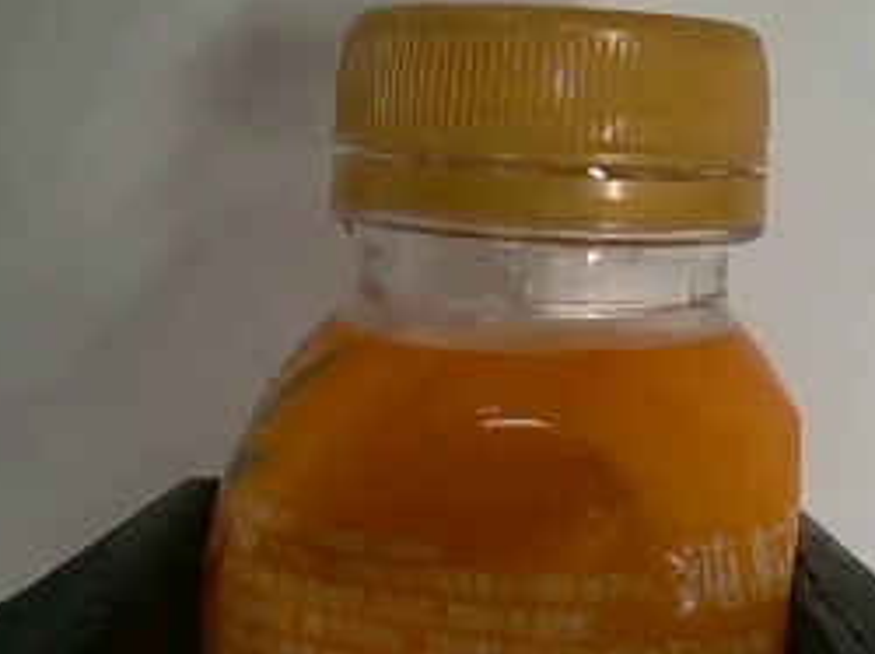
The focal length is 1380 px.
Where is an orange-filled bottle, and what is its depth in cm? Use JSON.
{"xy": [509, 515], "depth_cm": 10.7}
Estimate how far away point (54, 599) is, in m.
0.107
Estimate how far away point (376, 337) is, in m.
0.118
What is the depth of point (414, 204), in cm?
11.5
